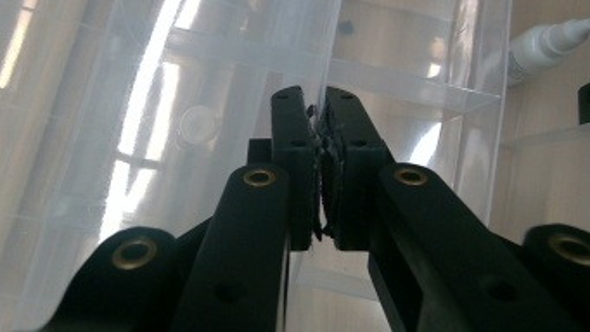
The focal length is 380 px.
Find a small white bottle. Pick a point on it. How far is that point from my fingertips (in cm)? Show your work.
Where the fingertips would meet: at (315, 149), depth ~ 11.4 cm
Small white bottle: at (551, 44), depth ~ 23.5 cm
Ahead = object depth - fingertip depth = 23.5 - 11.4 = 12.1 cm
Right of the fingertips ~ 15.9 cm
Down from the fingertips ~ -5.8 cm
Total distance = sqrt(ahead**2 + right**2 + down**2) = sqrt(12.1**2 + 15.9**2 + (-5.8)**2) = 20.8 cm
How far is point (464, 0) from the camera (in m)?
0.31
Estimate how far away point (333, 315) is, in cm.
27.1
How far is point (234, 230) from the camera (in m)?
0.06
